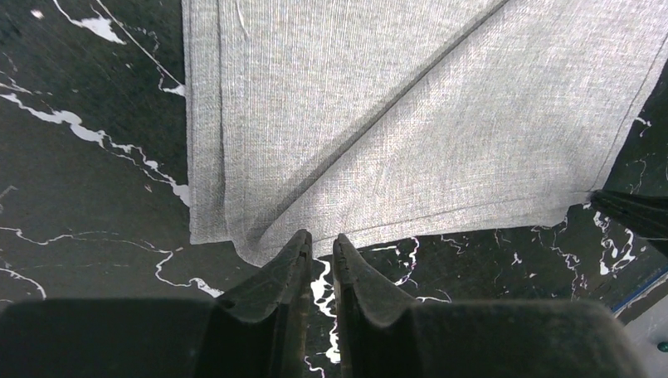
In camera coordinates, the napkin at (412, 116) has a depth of 7 in.
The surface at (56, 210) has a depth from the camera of 6 in.
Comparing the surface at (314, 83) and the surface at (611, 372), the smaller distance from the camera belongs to the surface at (611, 372).
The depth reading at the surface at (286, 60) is 6 in.
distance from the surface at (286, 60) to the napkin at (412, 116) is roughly 3 in
